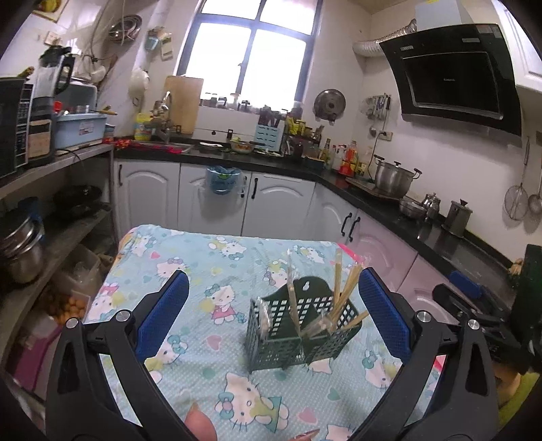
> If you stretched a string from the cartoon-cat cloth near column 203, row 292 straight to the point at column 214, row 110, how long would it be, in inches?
57.9
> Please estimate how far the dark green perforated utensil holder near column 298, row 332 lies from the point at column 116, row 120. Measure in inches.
59.9
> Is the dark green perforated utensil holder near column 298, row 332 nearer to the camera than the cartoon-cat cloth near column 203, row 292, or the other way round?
dark green perforated utensil holder
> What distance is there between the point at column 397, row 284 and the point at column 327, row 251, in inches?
11.7
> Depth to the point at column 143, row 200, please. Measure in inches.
41.7
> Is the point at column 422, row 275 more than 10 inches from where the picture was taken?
Yes.
